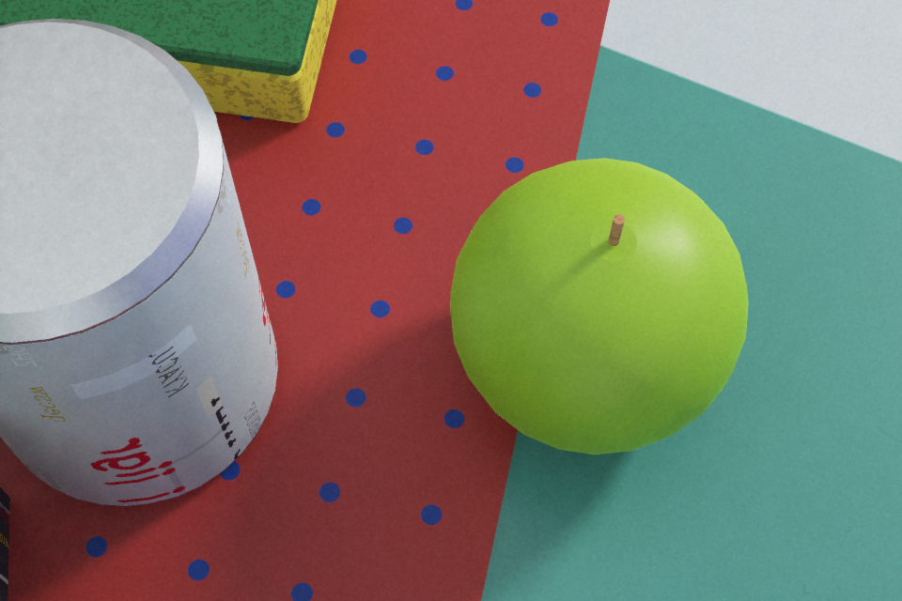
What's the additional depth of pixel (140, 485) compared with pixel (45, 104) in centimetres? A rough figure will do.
6cm
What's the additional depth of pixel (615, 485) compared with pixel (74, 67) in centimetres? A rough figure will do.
8cm
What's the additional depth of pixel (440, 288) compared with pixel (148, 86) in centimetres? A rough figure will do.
10cm
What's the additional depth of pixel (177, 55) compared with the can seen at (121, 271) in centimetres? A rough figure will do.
12cm
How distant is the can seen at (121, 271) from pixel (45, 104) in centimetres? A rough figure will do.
4cm
